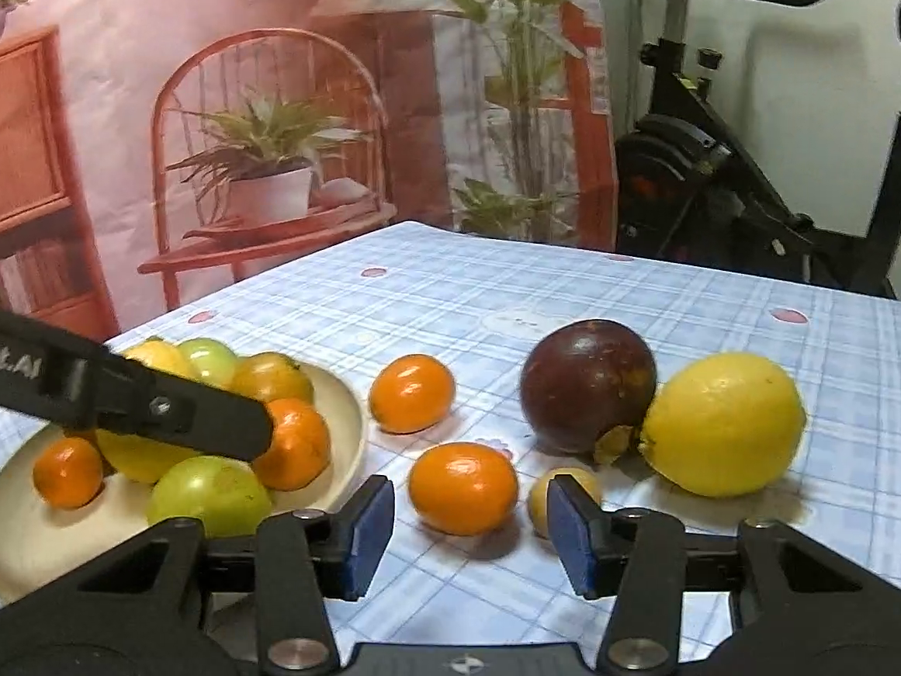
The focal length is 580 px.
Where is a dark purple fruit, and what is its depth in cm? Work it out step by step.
Location: (587, 384)
Edge pixels: (524, 416), (653, 354)
Apparent size = √((653 − 524)² + (416 − 354)²) = 143 px
True size ≈ 5.8 cm
Depth = focal length × true size / apparent size = 580 × 5.8 / 143 = 23.5 cm
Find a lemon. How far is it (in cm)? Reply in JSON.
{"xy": [723, 423], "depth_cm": 18.7}
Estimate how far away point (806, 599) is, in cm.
6.0
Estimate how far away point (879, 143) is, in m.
0.94
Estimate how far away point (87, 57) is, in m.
0.68
